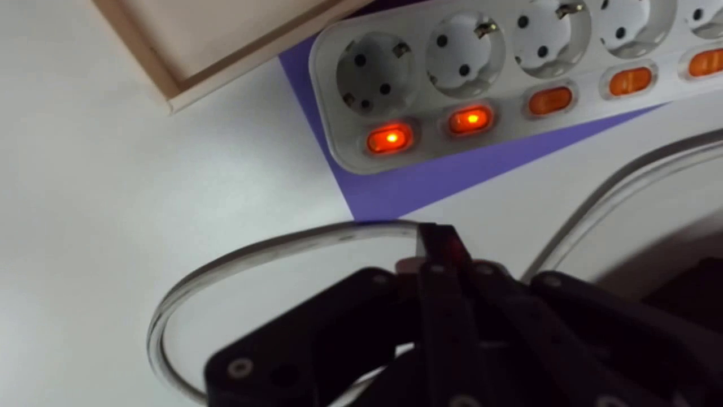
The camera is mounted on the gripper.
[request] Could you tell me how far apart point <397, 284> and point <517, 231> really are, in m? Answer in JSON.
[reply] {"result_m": 0.182}
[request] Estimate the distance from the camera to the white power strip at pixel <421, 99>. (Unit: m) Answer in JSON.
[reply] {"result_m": 0.200}
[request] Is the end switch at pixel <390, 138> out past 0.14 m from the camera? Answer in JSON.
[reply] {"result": true}
